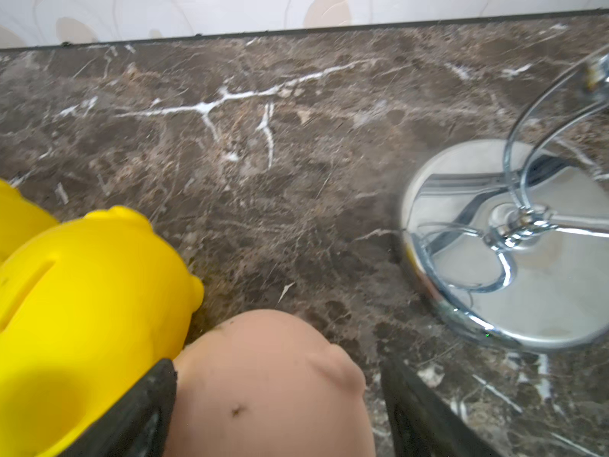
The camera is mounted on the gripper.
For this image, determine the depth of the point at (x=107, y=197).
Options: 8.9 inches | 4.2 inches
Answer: 8.9 inches
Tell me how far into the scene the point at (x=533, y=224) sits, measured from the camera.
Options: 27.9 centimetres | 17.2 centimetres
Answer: 17.2 centimetres
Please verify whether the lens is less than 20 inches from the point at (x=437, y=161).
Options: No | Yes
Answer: Yes
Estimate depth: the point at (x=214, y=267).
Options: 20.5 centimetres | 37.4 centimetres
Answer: 20.5 centimetres
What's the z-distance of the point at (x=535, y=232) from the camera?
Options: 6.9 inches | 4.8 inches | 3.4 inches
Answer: 6.9 inches
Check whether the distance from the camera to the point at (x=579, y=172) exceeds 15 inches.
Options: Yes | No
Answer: No
